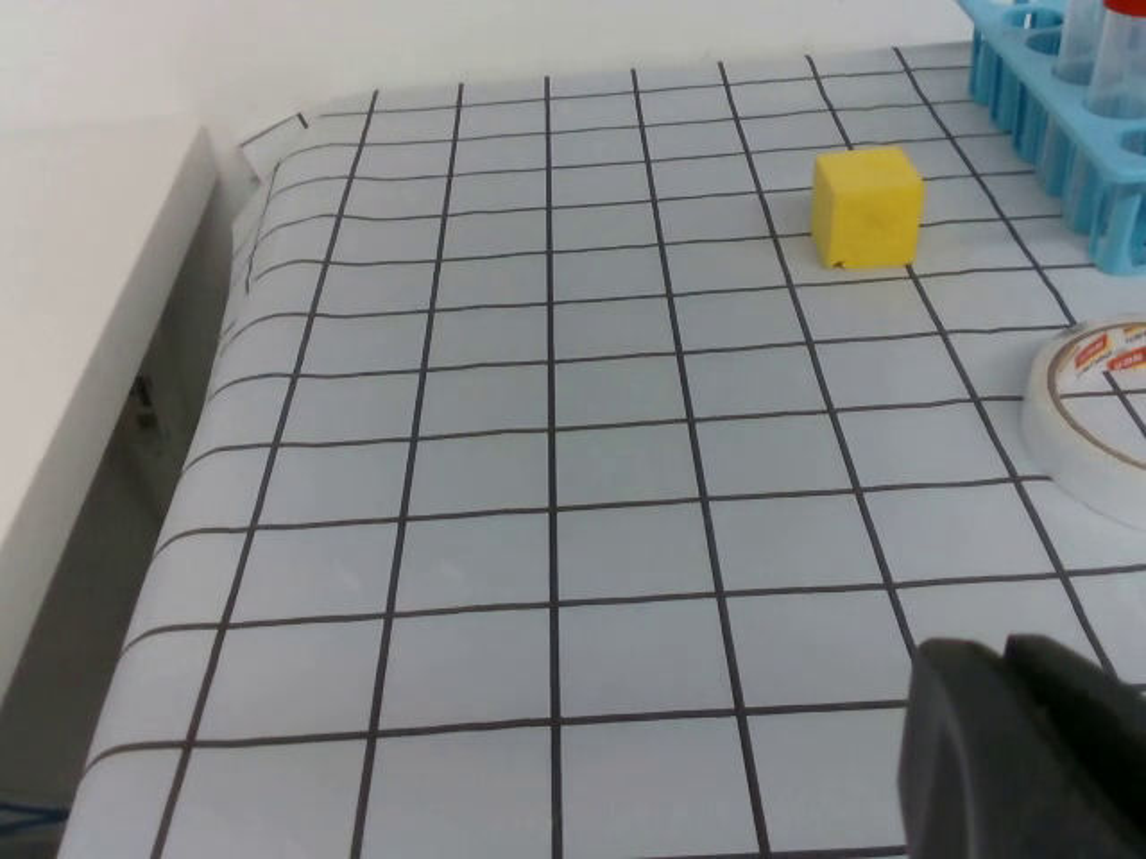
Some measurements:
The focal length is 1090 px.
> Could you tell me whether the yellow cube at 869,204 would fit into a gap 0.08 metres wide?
yes
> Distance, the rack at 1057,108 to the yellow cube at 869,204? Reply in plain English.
distance from the rack at 1057,108 to the yellow cube at 869,204 is roughly 0.09 metres
